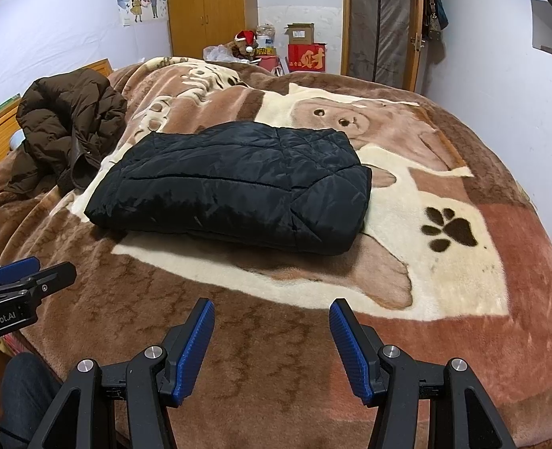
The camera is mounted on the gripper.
- Now determine: pixel [400, 70] or pixel [444, 362], which is farther from the camera?
1) pixel [400, 70] 2) pixel [444, 362]
- 1
- How far is it from pixel [444, 362] over to pixel [129, 246]?
1) 1008mm 2) 527mm
- 2
- Who's farther from the camera here, pixel [93, 283] or pixel [285, 348]?
1) pixel [93, 283] 2) pixel [285, 348]
- 1
- From the camera, how far is pixel [446, 227]?
1) 712mm 2) 382mm
- 2
- please estimate depth for pixel [424, 233]
1) 384mm 2) 707mm
- 1
- How far off is pixel [129, 246] from whoever took this picture?
1) 583mm 2) 383mm 3) 251mm
- 2
- Distance between pixel [424, 233] and pixel [93, 283] please
1) 574mm 2) 1210mm 3) 5367mm 4) 2548mm
- 1
